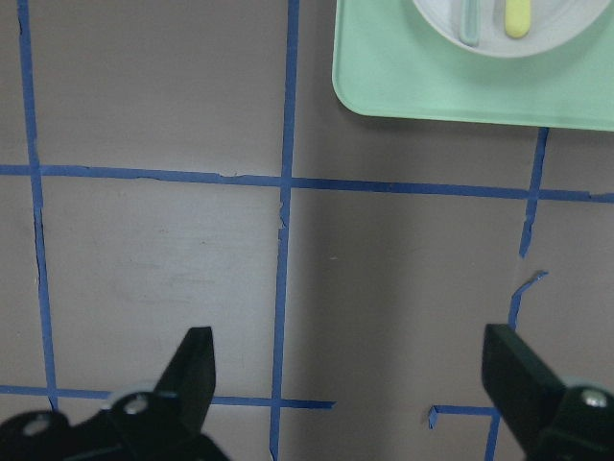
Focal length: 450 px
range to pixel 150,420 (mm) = 94
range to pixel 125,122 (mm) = 415
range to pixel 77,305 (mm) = 453
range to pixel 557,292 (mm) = 455
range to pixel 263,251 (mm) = 442
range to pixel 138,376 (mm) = 471
